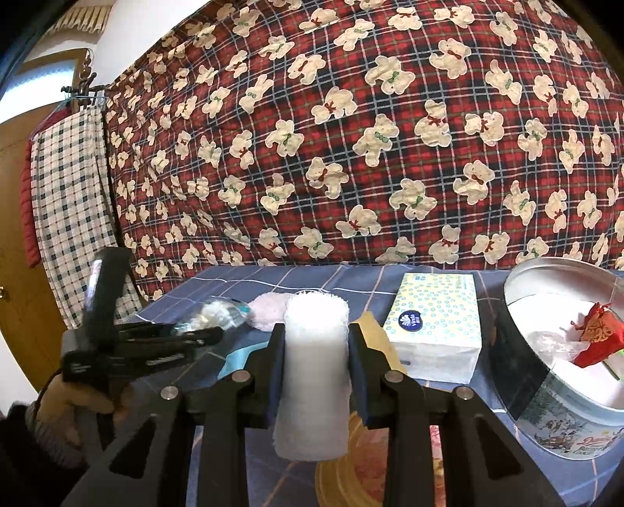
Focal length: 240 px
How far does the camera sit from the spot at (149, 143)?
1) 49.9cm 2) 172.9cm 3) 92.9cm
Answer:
1)
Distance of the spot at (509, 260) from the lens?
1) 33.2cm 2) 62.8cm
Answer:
1)
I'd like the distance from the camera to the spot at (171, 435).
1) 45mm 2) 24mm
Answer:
1)
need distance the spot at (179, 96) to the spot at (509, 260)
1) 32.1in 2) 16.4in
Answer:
1)
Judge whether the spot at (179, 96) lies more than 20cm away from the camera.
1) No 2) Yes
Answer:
2)
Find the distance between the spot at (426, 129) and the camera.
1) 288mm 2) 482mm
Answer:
1)
